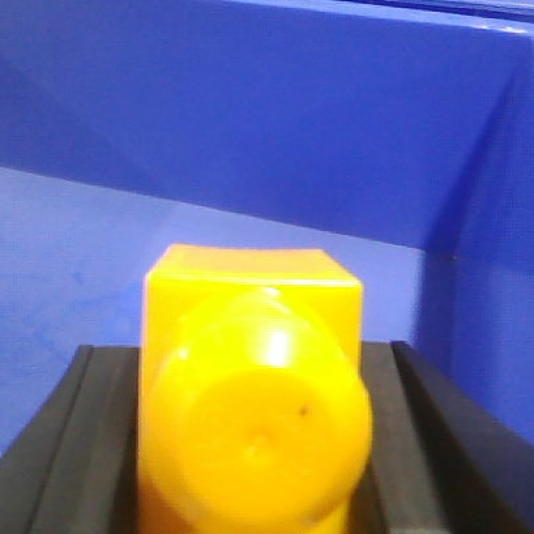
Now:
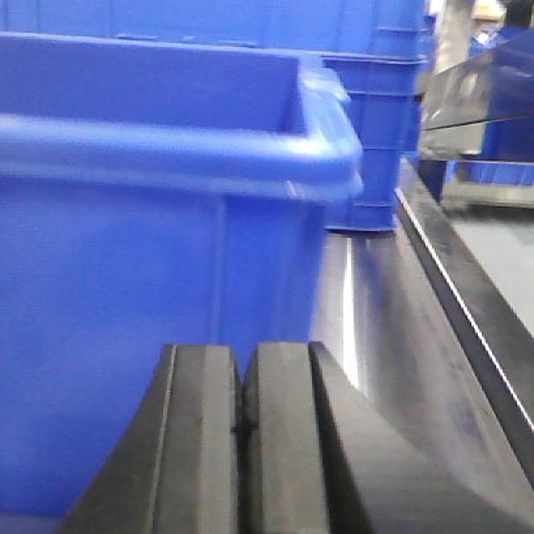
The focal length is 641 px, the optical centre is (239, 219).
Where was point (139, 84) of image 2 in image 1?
[307, 57]
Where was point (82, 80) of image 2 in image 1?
[238, 47]
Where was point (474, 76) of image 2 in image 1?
out of view
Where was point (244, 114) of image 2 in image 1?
[441, 104]
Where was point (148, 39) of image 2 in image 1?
out of view
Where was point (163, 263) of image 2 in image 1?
out of view
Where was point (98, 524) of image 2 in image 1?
on the gripper
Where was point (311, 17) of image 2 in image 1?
out of view
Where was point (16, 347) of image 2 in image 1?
out of view
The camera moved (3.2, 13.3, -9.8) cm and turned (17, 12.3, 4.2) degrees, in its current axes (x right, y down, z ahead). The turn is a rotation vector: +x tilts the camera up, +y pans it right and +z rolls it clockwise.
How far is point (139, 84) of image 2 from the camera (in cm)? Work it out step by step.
In image 1: (307, 57)
Lens distortion: small
Without the rotation = (307, 57) rotated by (-17, -12.3, -4.2) degrees = (163, 252)
Shift in y = 252 − 84 = 168 px
Pixels from centre = 252 − 219 = 33 px
Depth = (focal length × move down − pixels from centre × move ahead) ÷ shift = (641 × 13.3 − 33 × (-9.8)) ÷ 168 = (8525.3 − (-323.4)) ÷ 168 = 8848.7 ÷ 168 = 52.7 cm
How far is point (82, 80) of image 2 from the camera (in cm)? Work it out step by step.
In image 1: (238, 47)
Lens distortion: small
Without the rotation = (238, 47) rotated by (-17, -12.3, -4.2) degrees = (94, 246)
Shift in y = 246 − 80 = 166 px
Pixels from centre = 246 − 219 = 27 px
Depth = (focal length × move down − pixels from centre × move ahead) ÷ shift = (641 × 13.3 − 27 × (-9.8)) ÷ 166 = (8525.3 − (-264.6)) ÷ 166 = 8789.9 ÷ 166 = 53.0 cm
